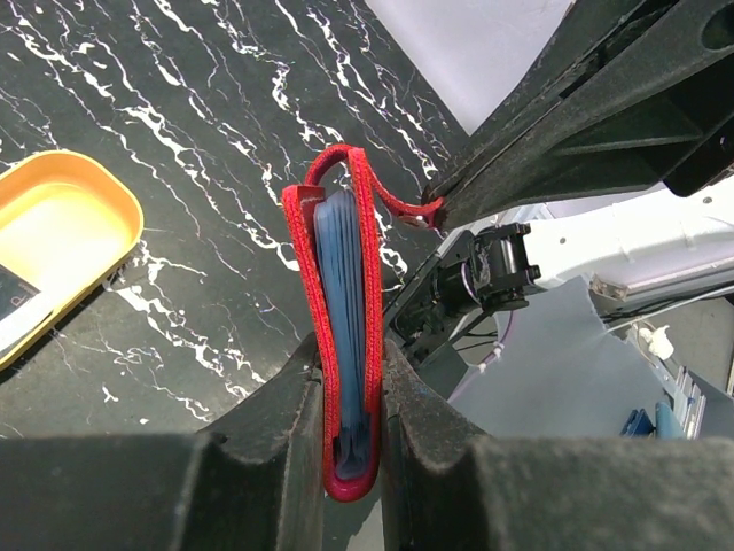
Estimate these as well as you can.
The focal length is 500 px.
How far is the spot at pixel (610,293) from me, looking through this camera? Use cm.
81.5 cm

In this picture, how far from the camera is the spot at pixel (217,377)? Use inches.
17.6 in

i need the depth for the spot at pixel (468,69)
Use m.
0.726 m

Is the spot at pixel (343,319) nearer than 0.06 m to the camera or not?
no

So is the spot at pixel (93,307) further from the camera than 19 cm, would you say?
yes

